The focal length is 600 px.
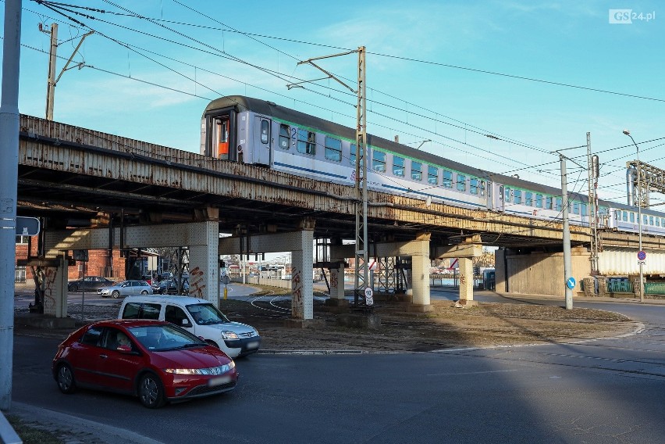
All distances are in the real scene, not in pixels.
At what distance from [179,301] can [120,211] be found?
9847 mm

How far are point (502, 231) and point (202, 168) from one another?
83.3 feet

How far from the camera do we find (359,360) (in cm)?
1582

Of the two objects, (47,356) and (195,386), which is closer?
(195,386)

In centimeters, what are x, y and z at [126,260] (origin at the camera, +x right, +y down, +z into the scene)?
(-2129, 400, 6209)

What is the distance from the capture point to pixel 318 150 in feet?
85.8

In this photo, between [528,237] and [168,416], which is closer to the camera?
[168,416]

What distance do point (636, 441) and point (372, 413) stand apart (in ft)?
11.9

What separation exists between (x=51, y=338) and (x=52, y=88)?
988cm

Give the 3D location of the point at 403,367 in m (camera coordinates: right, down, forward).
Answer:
(1.70, 3.48, 14.43)

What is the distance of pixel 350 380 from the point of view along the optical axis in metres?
12.5

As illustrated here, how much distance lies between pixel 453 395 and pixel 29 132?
11667 mm

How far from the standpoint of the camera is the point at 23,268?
6638 centimetres

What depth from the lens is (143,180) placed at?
17.9 metres

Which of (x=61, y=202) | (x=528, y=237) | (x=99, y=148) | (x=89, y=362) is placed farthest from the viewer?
(x=528, y=237)

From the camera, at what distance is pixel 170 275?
60.5 meters

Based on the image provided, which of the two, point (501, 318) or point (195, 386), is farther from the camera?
point (501, 318)

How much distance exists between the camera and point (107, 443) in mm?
7125

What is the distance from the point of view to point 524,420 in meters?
8.61

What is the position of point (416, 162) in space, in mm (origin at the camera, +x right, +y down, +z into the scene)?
(4720, -3359, 33750)

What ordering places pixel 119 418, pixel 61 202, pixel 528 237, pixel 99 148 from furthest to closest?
1. pixel 528 237
2. pixel 61 202
3. pixel 99 148
4. pixel 119 418

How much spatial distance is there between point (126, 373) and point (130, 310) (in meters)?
6.11

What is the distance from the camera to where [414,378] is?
1255 cm
